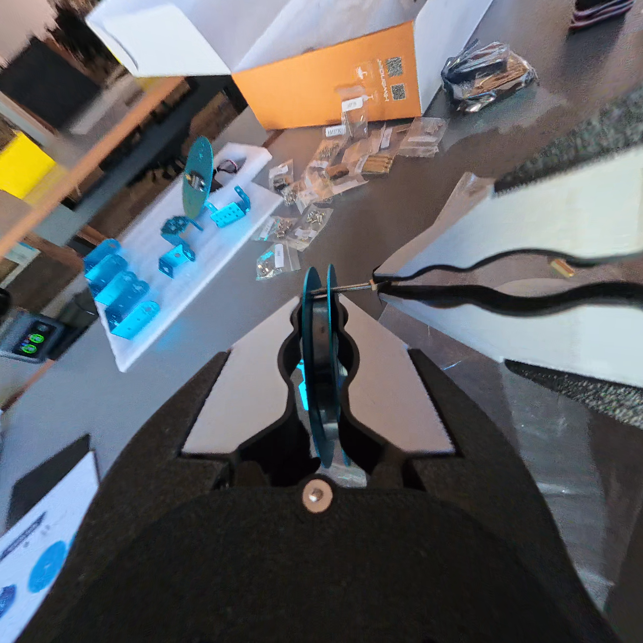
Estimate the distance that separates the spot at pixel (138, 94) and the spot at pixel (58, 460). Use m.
Approximately 1.185 meters

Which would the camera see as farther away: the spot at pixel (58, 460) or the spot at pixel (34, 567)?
The spot at pixel (58, 460)

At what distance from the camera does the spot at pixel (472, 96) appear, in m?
Approximately 0.278 meters

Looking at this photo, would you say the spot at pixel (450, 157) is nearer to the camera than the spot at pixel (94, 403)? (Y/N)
Y

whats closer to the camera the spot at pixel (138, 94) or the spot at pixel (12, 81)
The spot at pixel (138, 94)

